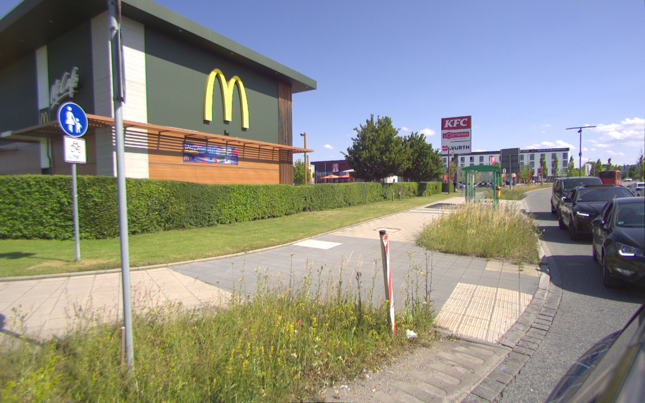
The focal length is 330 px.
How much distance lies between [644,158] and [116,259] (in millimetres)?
60137

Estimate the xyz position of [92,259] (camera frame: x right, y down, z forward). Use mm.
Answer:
(-4453, 1163, 6568)

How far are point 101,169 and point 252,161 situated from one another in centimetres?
886

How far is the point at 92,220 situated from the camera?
915 cm

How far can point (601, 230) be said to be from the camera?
6.52 meters

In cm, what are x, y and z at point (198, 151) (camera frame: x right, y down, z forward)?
(-658, -242, 1826)

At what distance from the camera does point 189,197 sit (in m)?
11.1

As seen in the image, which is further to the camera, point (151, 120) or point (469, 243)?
point (151, 120)

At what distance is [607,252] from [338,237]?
6.00 meters

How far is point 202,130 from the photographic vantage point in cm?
1853

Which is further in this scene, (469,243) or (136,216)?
(136,216)

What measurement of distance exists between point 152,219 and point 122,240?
1.32 metres

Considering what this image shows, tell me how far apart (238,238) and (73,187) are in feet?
15.1

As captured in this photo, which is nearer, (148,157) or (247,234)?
(247,234)

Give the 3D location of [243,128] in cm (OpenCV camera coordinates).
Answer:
(-477, -420, 2117)

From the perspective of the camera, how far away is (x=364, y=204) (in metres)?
21.9

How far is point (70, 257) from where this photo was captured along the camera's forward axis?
6702 millimetres

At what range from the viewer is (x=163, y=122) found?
1659 centimetres

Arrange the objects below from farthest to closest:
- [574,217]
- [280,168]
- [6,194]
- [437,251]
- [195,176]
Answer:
1. [280,168]
2. [195,176]
3. [574,217]
4. [6,194]
5. [437,251]

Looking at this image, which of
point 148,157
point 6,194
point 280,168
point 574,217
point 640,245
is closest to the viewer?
point 640,245

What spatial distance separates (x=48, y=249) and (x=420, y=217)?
13172 mm

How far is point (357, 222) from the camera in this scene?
1293 centimetres

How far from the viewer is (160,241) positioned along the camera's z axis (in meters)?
8.77
